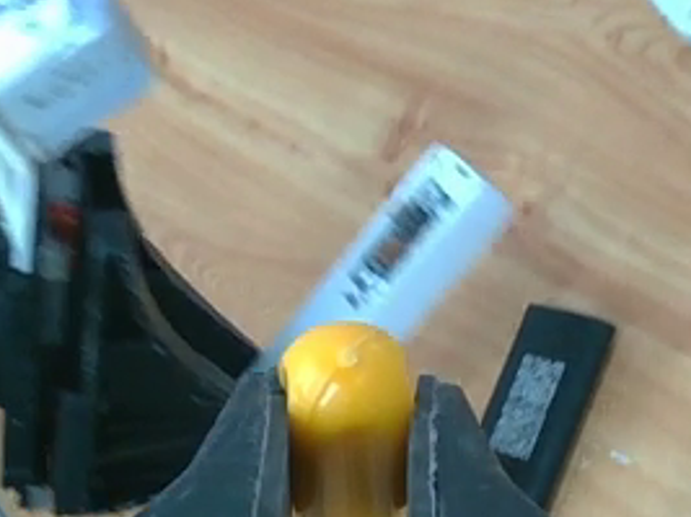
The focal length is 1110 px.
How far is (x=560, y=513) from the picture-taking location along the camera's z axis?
0.42 metres

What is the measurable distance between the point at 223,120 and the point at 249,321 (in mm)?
141

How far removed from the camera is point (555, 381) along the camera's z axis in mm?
433

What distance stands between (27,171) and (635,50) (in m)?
0.31

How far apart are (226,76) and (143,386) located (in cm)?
35.4

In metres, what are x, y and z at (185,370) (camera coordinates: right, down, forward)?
(-0.049, 0.034, 0.337)

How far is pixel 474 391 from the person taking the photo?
1.537 feet

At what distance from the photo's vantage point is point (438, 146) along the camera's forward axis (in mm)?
543

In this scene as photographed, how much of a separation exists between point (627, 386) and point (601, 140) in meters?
0.12

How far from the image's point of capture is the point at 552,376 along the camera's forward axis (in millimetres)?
435

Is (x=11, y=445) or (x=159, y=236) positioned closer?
(x=11, y=445)

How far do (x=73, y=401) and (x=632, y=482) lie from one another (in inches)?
8.34

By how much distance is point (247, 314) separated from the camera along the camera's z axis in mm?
561

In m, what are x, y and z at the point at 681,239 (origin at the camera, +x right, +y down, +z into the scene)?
(0.136, -0.008, 0.448)

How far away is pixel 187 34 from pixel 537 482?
39.7 cm

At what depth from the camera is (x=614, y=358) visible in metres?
0.44

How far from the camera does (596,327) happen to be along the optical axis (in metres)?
0.44

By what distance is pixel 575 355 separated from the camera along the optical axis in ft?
1.43

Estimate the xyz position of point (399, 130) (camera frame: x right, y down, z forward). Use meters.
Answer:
(0.027, -0.064, 0.562)
